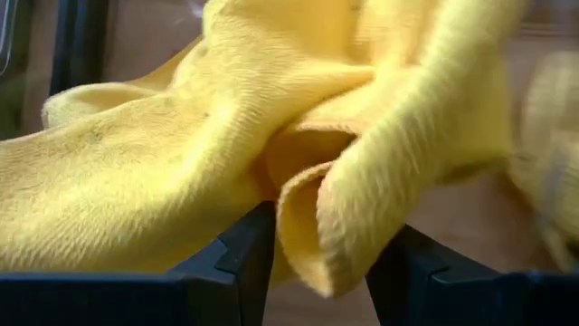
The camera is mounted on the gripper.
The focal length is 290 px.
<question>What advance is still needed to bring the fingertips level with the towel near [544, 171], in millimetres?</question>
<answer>77 mm</answer>
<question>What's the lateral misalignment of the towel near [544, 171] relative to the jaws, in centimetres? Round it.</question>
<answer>right: 15 cm</answer>
